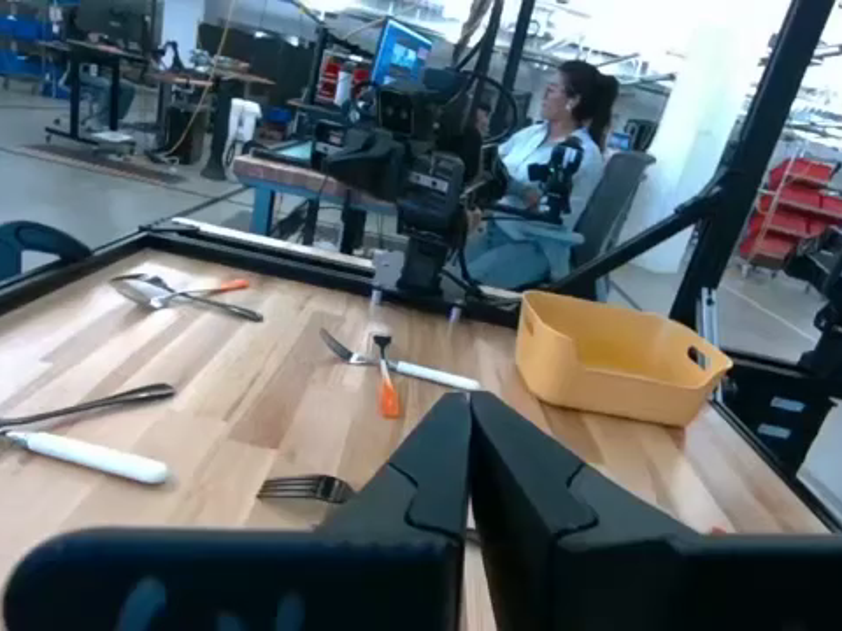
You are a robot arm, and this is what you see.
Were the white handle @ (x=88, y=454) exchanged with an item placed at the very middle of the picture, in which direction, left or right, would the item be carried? left
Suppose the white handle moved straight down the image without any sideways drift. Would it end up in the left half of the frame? yes
